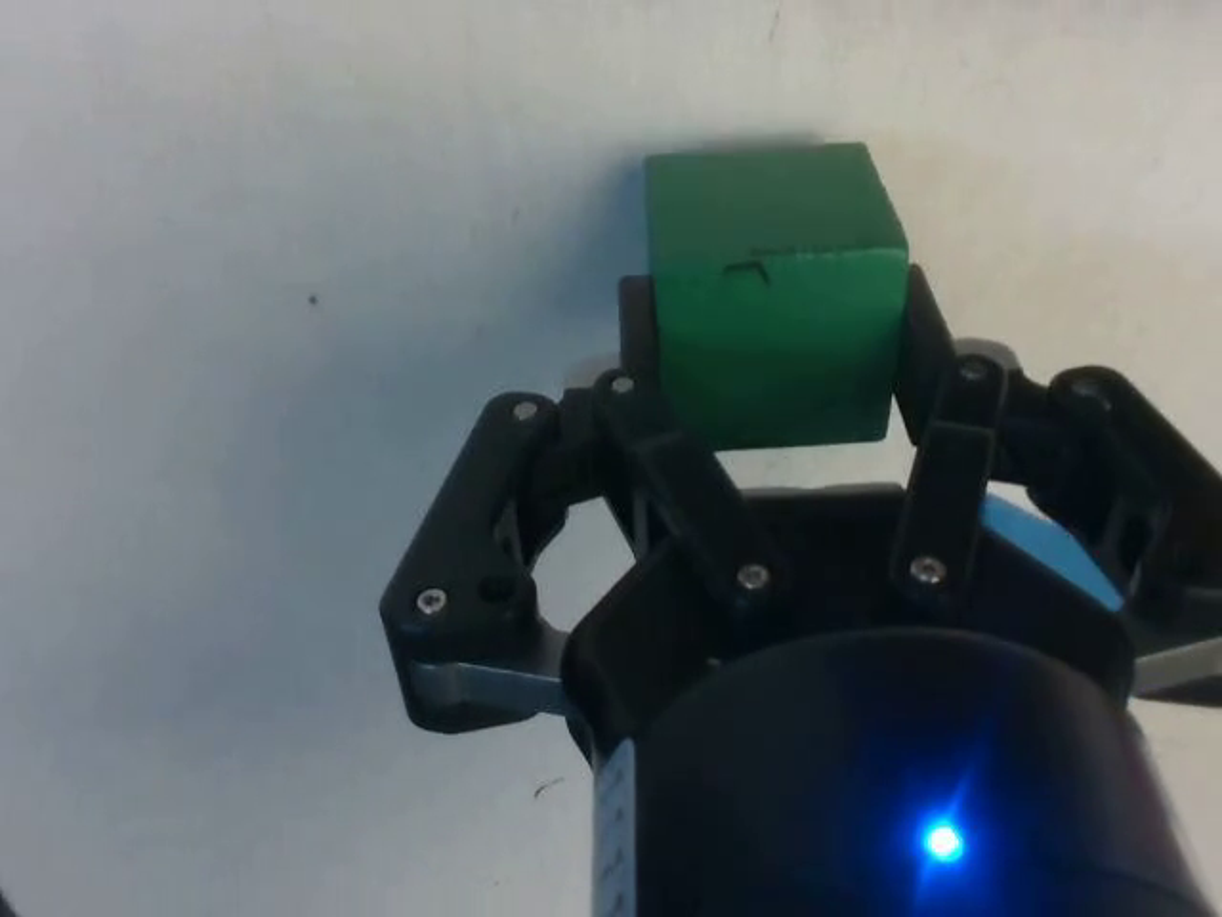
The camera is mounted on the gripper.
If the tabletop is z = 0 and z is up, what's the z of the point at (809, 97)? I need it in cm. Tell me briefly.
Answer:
Measured up from the tabletop, the point at (809, 97) is at 0.0 cm.
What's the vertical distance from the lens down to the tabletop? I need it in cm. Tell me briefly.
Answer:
The lens's height over the tabletop is 26.2 cm.
